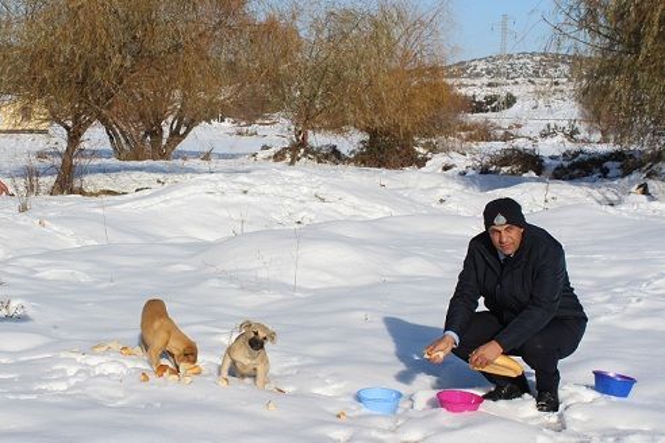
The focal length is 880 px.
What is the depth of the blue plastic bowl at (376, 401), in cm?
479.3
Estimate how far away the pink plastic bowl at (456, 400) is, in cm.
464.1
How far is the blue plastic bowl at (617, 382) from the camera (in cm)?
491.4
